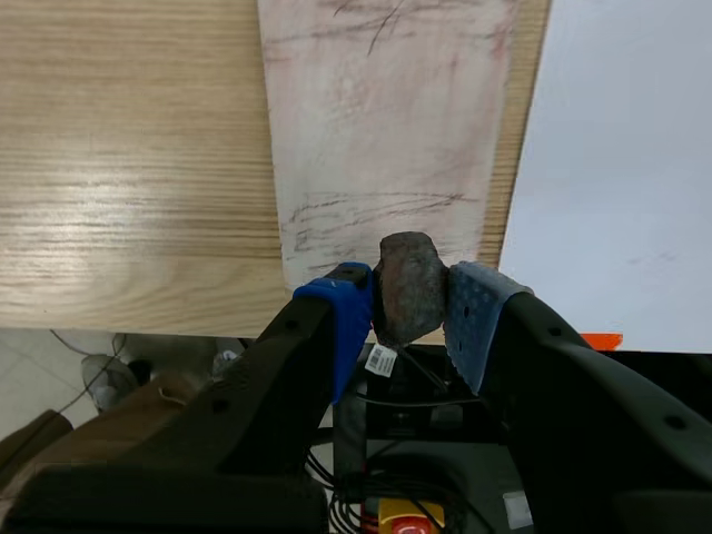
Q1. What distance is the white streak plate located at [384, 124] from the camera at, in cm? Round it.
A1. 13 centimeters

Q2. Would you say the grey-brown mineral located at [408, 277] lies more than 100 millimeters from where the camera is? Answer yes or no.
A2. yes

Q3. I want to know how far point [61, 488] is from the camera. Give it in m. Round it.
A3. 0.05 meters

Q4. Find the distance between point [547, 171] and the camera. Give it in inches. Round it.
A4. 5 inches

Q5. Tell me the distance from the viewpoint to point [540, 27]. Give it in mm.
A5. 119 millimeters

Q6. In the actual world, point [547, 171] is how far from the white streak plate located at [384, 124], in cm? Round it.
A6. 6 centimeters

